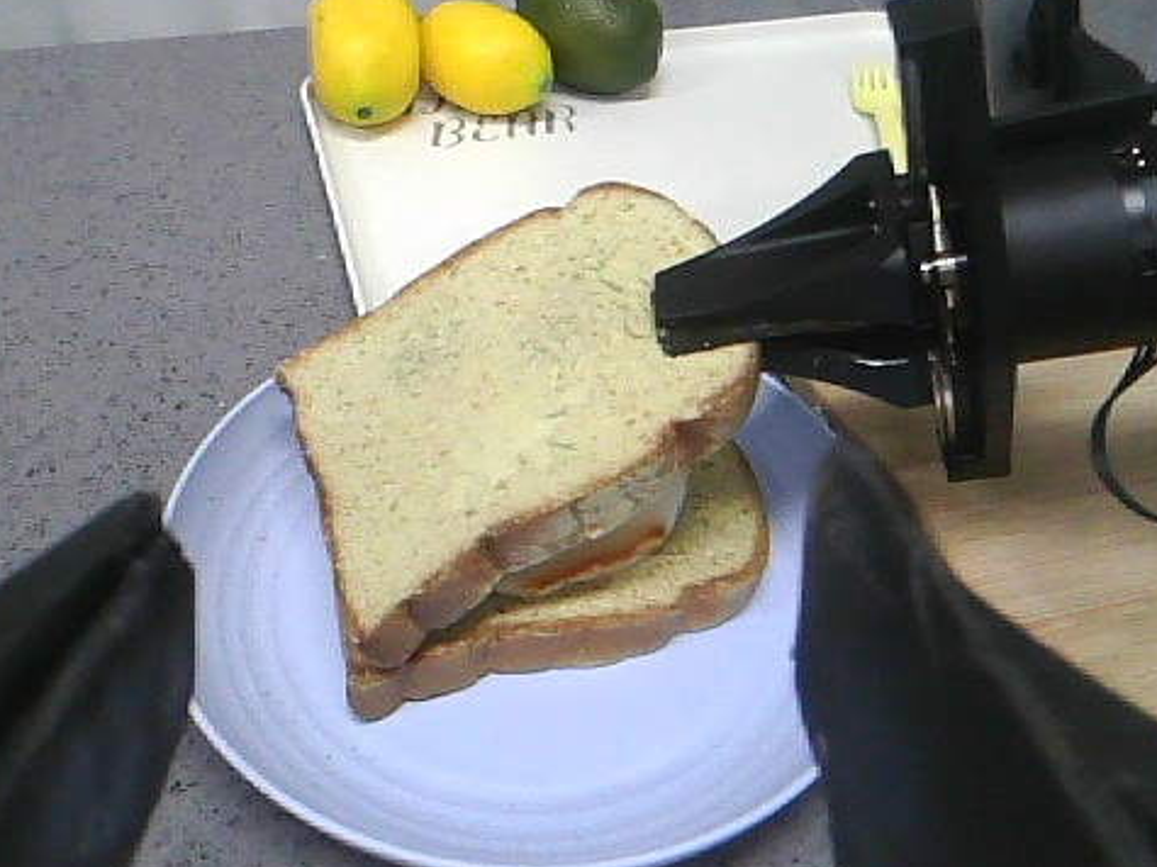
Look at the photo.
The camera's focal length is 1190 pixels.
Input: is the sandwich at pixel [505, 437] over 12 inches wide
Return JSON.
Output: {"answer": false}
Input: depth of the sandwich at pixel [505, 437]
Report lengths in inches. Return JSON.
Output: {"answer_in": 13.5}
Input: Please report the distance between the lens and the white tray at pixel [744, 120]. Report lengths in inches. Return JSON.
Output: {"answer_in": 25.2}
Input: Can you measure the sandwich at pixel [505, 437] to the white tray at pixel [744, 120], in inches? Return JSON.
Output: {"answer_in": 13.8}
